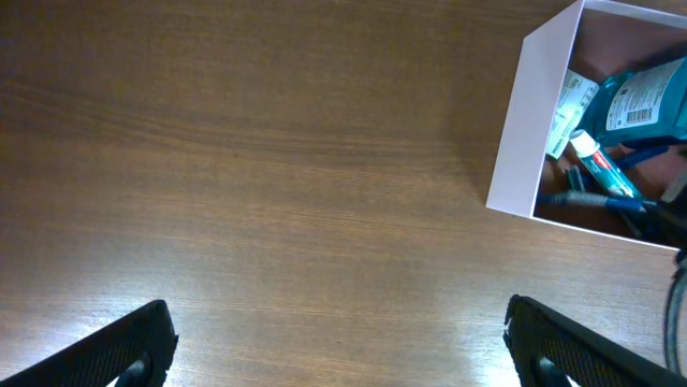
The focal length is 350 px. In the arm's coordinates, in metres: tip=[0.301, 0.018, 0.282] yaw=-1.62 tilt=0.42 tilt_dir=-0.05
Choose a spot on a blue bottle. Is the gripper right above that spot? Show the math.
Blue bottle: pixel (638, 106)
Spot straight below the gripper: (343, 215)
Error right in the image ≈ 0.262 m
Error up in the image ≈ 0.107 m
Image right, in the arm's axes = (cos(yaw), sin(yaw)) = (cos(-1.62), sin(-1.62)) = (-0.049, -0.999)
Image up, in the arm's axes = (-sin(yaw), cos(yaw)) = (0.999, -0.049)
Move = error right × image right + error up × image up = 0.262 × (-0.049, -0.999) + 0.107 × (0.999, -0.049) = (0.094, -0.267) m
Goal = tip + move = (0.301, 0.018) + (0.094, -0.267) = (0.395, -0.249) m
Distance to move = √(0.094² + (-0.267)²) = 0.283 m
Lined up (within 0.02 m)? 0.283 ≥ 0.02, so no
